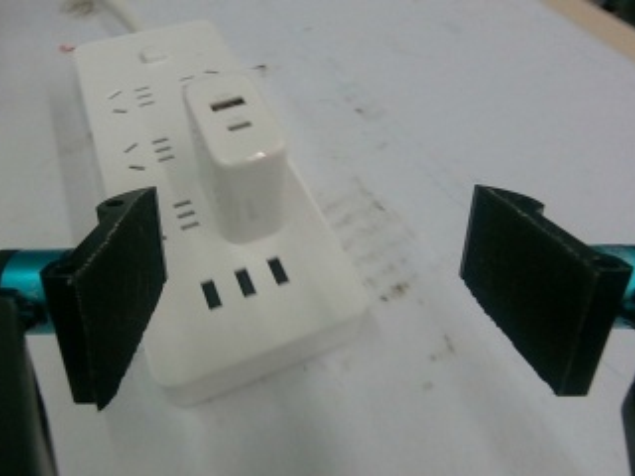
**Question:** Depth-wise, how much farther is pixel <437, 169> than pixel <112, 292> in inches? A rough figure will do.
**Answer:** Looks like 7 in.

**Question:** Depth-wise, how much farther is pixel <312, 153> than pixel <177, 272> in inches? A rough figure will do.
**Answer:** Looks like 3 in.

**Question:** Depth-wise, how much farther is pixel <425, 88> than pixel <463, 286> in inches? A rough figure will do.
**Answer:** Looks like 3 in.

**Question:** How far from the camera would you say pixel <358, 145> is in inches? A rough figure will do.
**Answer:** Maybe 10 in.

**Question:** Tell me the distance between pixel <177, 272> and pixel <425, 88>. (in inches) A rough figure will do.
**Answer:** Approximately 8 in.

